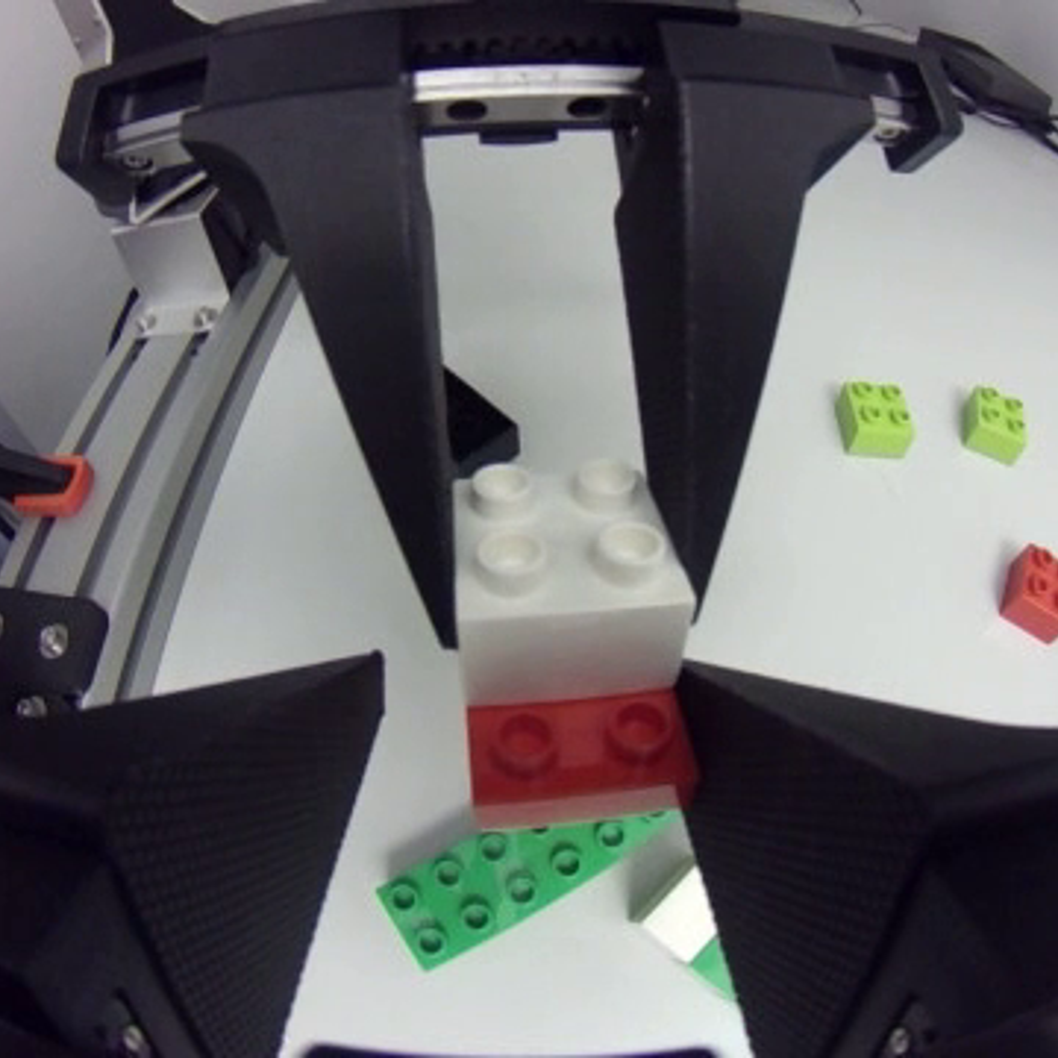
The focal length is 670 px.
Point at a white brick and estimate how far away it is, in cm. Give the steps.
Location: (574, 601)
Endpoints: (455, 587), (684, 573)
Apparent size = √((684 - 455)² + (587 - 573)²) = 229 px
True size ≈ 3.0 cm
Depth = focal length · true size / apparent size = 670 · 3.0 / 229 = 8.8 cm
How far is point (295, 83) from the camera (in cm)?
7.4
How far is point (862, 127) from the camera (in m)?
0.077
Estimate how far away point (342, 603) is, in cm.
25.8
